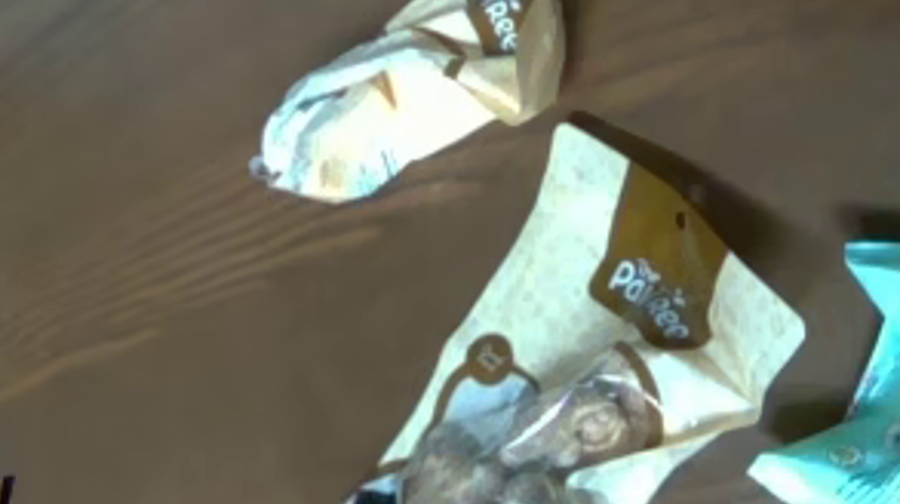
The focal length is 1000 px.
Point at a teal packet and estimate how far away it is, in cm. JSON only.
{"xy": [895, 477], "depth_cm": 33.2}
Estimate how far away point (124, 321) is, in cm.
58.8
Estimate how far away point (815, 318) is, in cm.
39.7
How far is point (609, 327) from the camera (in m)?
0.428
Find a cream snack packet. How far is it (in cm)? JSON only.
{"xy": [615, 354], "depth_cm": 39.6}
